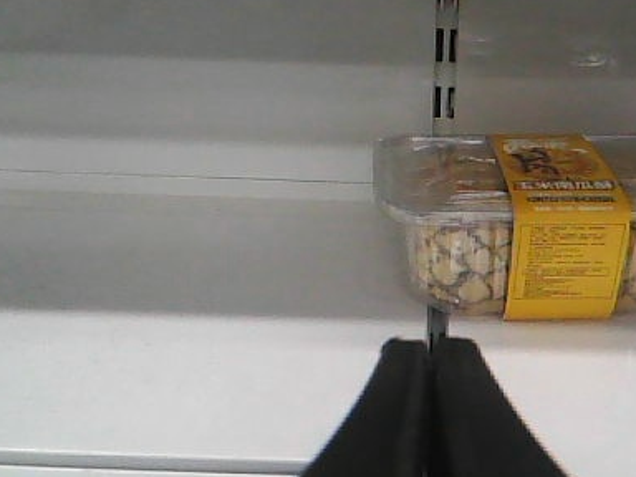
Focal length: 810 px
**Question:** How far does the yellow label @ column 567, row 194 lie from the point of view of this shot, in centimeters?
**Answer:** Roughly 52.0 cm.

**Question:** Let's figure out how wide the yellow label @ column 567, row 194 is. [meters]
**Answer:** Roughly 0.073 m.

